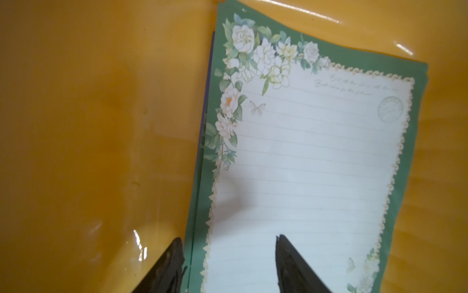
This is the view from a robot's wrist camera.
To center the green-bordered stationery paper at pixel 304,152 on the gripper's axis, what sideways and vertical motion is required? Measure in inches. right: 2.1 in / up: 1.3 in
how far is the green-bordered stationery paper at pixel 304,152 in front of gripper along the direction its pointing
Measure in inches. 1.7 in
